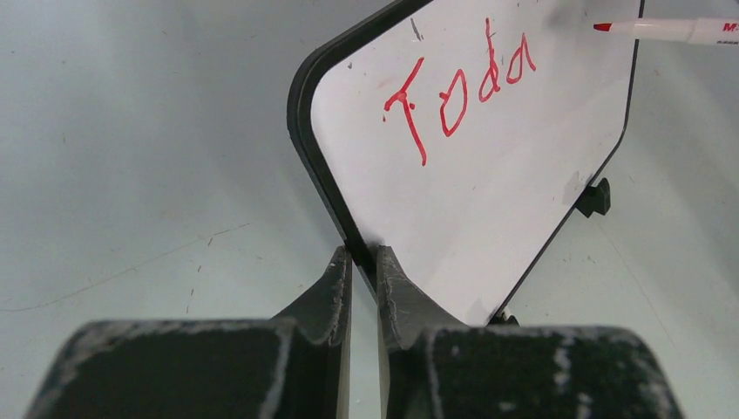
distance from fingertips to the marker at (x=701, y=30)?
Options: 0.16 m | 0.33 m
0.16 m

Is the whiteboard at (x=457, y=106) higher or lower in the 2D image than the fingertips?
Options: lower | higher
higher

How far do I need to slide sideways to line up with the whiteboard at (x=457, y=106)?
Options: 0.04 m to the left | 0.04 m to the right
0.04 m to the right

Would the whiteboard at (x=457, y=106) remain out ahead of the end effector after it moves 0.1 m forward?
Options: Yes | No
No

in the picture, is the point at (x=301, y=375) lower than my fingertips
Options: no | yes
yes

